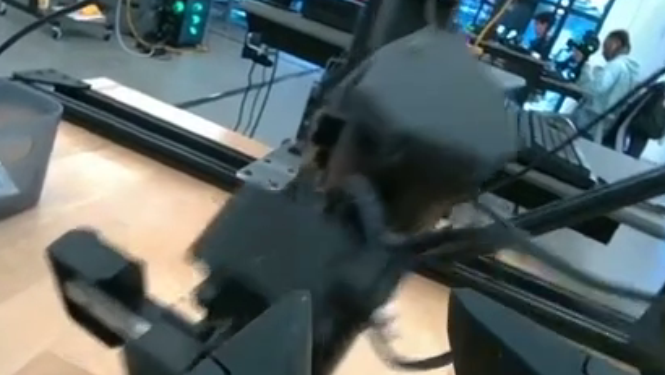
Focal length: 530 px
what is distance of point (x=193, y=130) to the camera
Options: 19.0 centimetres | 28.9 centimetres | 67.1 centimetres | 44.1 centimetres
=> 67.1 centimetres
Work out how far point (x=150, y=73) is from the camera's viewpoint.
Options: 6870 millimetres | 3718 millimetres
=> 3718 millimetres
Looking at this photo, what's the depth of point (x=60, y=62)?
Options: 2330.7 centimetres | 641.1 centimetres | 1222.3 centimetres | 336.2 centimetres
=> 336.2 centimetres
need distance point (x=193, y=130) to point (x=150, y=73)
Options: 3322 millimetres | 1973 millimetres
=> 3322 millimetres
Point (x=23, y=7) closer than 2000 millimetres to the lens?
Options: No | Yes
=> No
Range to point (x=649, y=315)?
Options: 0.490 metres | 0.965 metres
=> 0.490 metres
